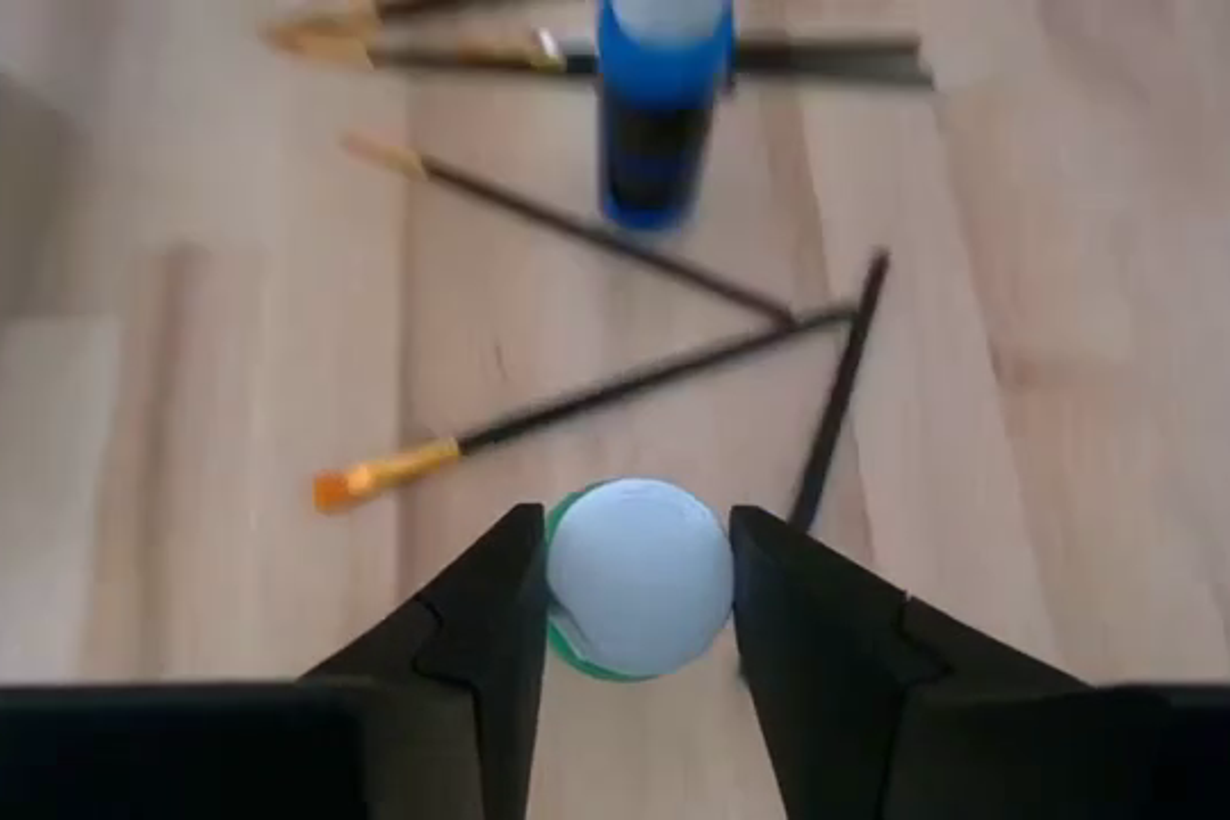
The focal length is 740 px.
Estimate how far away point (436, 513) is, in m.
0.213
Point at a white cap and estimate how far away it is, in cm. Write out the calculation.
Location: (634, 577)
Opposite edges: (638, 479), (638, 679)
Size in pixels = 679 − 479 = 200 px
Physical size ≈ 2.6 cm
Depth = focal length × physical size ÷ size in pixels = 740 × 2.6 ÷ 200 = 9.6 cm
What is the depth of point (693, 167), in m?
0.213
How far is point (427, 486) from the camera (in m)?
0.216
